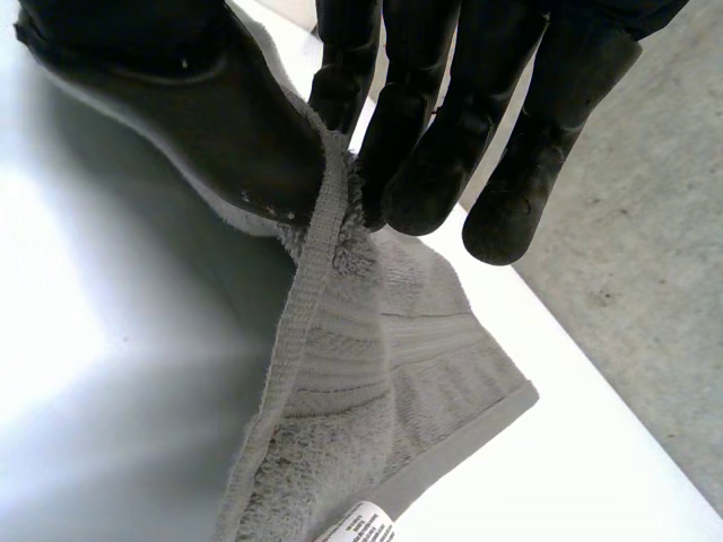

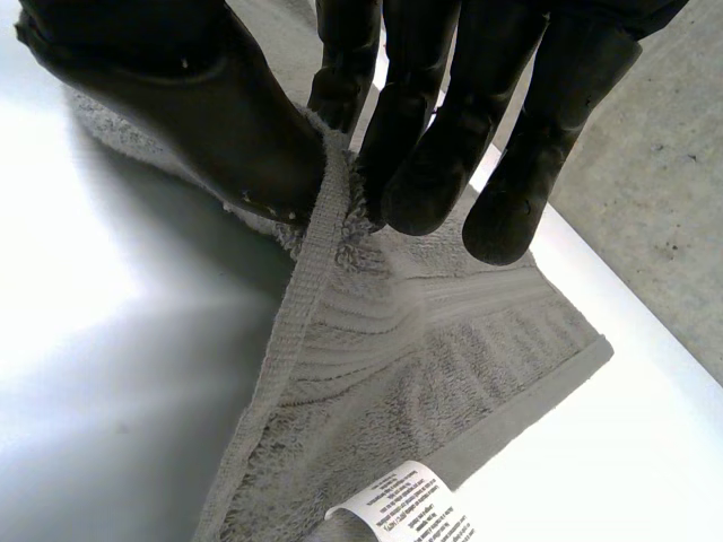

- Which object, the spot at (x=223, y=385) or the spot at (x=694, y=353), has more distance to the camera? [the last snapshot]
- the spot at (x=694, y=353)
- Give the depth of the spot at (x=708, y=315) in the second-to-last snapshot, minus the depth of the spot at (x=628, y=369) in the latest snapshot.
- 12.6 centimetres
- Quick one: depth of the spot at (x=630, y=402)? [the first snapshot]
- ~60.2 centimetres
